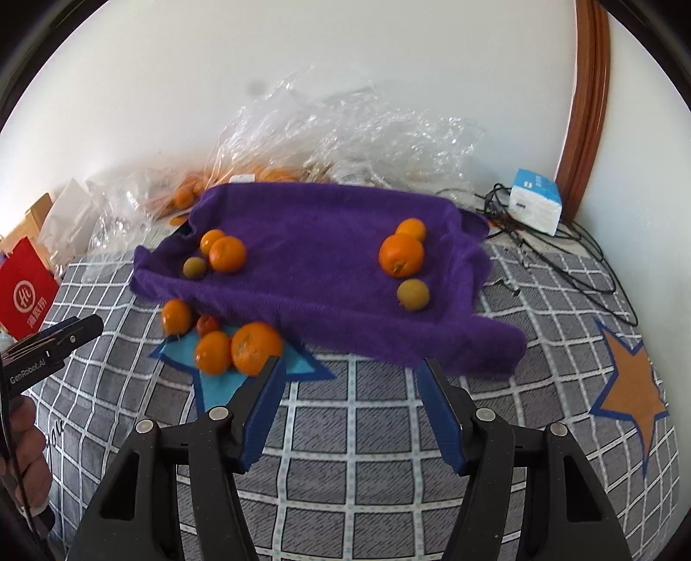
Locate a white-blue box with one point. column 535, row 203
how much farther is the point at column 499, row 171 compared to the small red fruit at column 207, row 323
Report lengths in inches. 9.0 in
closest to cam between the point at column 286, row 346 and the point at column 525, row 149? The point at column 286, row 346
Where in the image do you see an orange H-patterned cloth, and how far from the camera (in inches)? I can't find the orange H-patterned cloth in this picture.
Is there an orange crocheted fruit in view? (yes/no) No
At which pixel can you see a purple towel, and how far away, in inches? column 320, row 259, 10.7 in
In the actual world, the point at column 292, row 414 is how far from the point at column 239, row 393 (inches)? 4.0 in
